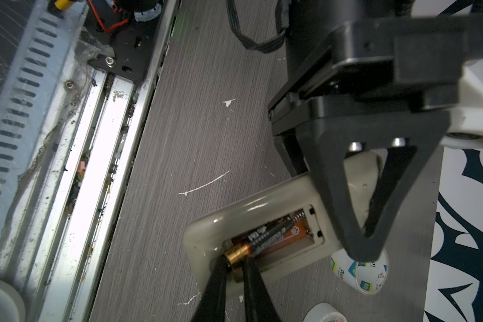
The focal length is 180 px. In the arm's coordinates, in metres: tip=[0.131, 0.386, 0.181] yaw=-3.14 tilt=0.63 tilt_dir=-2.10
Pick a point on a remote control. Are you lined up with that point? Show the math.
Remote control: pixel (205, 231)
Spot straight below the gripper: (192, 209)
Gap right in the image ≈ -0.013 m, after correcting for the viewing angle (in raw pixels, the point is right of the landing spot)
Gap up in the image ≈ 0.015 m, after correcting for the viewing angle (in raw pixels, the point is below the landing spot)
Image right, in the arm's axes = (cos(yaw), sin(yaw)) = (cos(-3.14), sin(-3.14)) = (-1.000, -0.002)
Image up, in the arm's axes = (-sin(yaw), cos(yaw)) = (0.002, -1.000)
Move = gap right · image right + gap up · image up = -0.013 · (-1.000, -0.002) + 0.015 · (0.002, -1.000) = (0.013, -0.015) m
Goal = tip + move = (0.131, 0.386) + (0.013, -0.015) = (0.144, 0.371) m
Distance to move = √(0.013² + (-0.015)²) = 0.01985 m
Lined up (within 0.02 m)? 0.01985 < 0.02, so yes
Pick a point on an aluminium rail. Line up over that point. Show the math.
Aluminium rail: pixel (82, 167)
Spot straight below the gripper: (192, 209)
Gap right in the image ≈ -0.127 m
Gap up in the image ≈ 0.054 m
Image right, in the arm's axes = (cos(yaw), sin(yaw)) = (cos(-3.14), sin(-3.14)) = (-1.000, -0.002)
Image up, in the arm's axes = (-sin(yaw), cos(yaw)) = (0.002, -1.000)
Move = gap right · image right + gap up · image up = -0.127 · (-1.000, -0.002) + 0.054 · (0.002, -1.000) = (0.127, -0.054) m
Goal = tip + move = (0.131, 0.386) + (0.127, -0.054) = (0.258, 0.332) m
Distance to move = √(0.127² + (-0.054)²) = 0.138 m
Lined up already (within 0.02 m)? 0.138 ≥ 0.02, so no
